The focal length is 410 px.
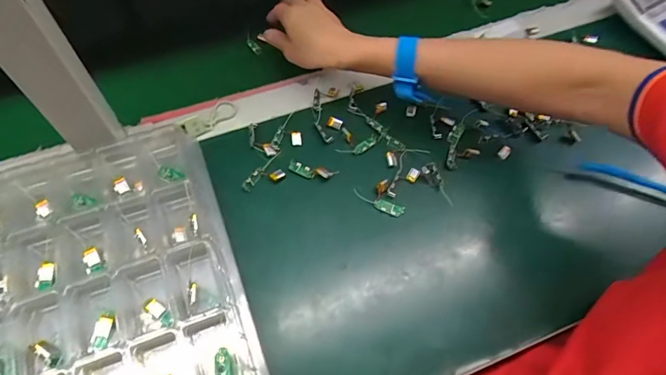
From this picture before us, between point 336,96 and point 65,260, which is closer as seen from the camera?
point 65,260

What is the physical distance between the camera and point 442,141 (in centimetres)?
45.1

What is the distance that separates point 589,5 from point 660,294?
1.385 feet

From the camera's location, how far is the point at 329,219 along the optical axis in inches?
16.29

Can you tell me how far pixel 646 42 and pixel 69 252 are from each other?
0.676m

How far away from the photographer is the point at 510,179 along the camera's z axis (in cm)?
44.3

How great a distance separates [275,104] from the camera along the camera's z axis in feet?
1.514

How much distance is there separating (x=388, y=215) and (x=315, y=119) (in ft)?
0.429

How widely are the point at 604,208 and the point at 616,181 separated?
33 mm

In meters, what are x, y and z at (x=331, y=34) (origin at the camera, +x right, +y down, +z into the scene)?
(-0.003, -0.163, 0.425)

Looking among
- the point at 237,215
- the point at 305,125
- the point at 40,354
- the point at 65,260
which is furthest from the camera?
the point at 305,125

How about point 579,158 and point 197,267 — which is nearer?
point 197,267

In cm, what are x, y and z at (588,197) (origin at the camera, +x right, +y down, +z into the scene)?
(25.7, 1.0, 43.6)

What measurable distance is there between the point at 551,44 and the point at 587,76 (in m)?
0.039

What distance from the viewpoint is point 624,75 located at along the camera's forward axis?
33.8 cm

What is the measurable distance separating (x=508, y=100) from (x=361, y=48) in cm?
14.9

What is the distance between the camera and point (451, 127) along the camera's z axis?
0.455m

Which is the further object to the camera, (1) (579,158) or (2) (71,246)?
(1) (579,158)

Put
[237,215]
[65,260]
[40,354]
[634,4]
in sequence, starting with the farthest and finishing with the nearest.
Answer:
1. [634,4]
2. [237,215]
3. [65,260]
4. [40,354]

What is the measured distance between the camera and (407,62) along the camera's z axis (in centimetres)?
39.0

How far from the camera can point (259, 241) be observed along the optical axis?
0.402 metres

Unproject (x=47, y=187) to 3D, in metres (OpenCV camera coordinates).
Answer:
(-0.255, 0.001, 0.345)

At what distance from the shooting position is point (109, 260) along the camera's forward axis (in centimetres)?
33.8
